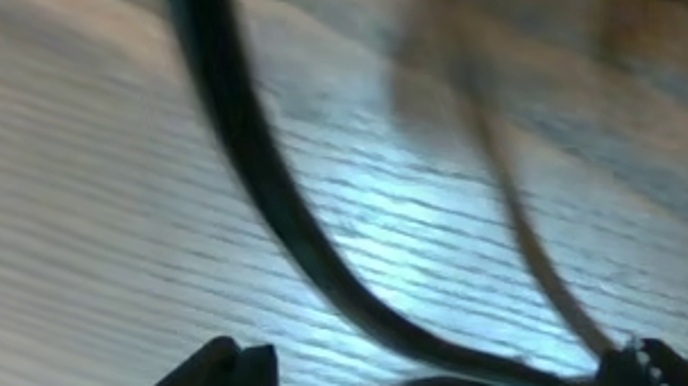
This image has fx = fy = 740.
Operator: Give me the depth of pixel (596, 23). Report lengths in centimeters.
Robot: The camera is 12.4 centimeters from pixel (596, 23).
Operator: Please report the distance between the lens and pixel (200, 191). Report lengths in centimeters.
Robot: Estimated at 15.6 centimeters.
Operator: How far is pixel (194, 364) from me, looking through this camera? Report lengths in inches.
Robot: I'd estimate 3.5 inches.
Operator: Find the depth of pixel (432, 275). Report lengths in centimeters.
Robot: 14.9 centimeters or so.
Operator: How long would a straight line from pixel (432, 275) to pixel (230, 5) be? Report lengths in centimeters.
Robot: Straight line: 6.6 centimeters.
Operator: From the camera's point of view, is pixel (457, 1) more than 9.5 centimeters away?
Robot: Yes
